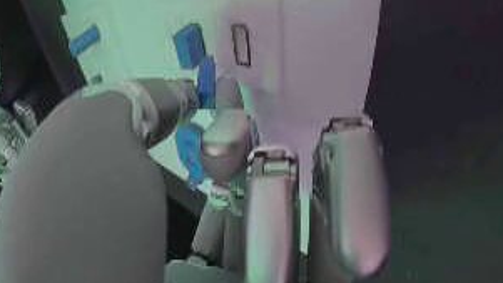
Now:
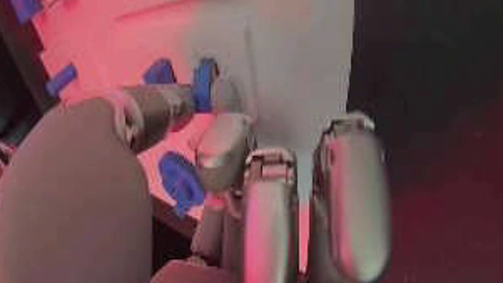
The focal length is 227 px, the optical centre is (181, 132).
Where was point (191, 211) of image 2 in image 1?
[202, 185]
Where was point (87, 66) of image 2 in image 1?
[112, 28]
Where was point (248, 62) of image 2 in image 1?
[278, 32]
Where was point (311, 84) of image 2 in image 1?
[337, 59]
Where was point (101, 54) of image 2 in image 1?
[127, 17]
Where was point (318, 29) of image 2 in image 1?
[347, 6]
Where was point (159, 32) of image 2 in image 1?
out of view
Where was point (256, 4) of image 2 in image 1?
out of view
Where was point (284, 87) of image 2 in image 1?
[311, 60]
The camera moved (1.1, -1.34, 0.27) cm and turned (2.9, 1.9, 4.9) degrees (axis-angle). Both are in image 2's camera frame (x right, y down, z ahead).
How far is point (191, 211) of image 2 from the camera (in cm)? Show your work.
Match in image 1: (202, 185)
Lens distortion: too large to triangulate
Estimated depth ~ 29.0 cm
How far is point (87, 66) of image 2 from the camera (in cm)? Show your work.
Match in image 1: (112, 28)
Lens distortion: too large to triangulate
Estimated depth ~ 22.8 cm
